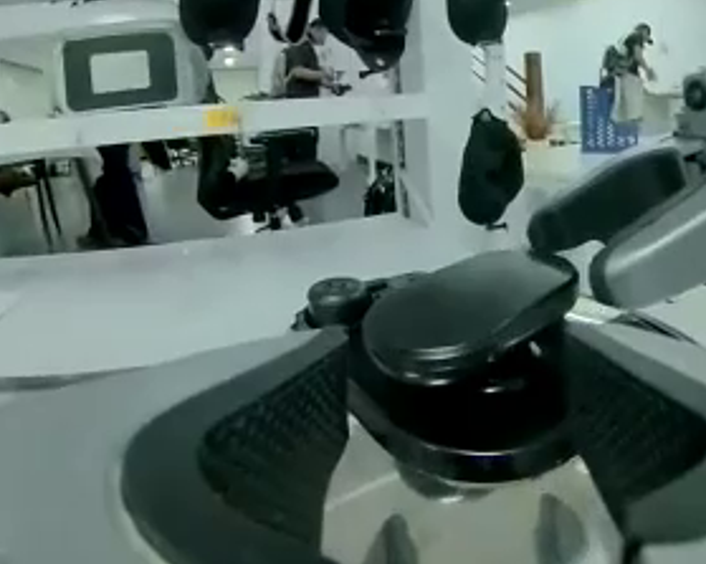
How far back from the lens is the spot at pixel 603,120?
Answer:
It's 125.8cm away.
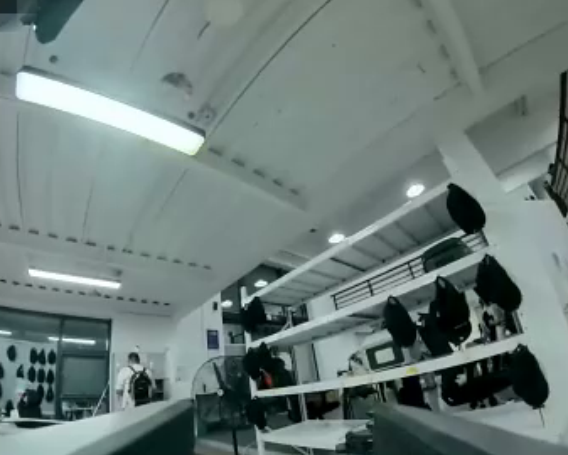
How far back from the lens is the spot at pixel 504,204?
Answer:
It's 135.1cm away.
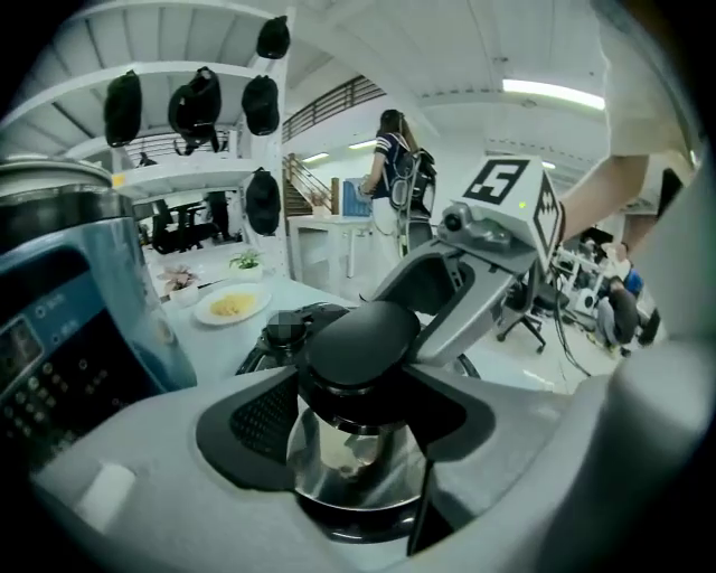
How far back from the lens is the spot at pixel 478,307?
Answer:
It's 9.6cm away.
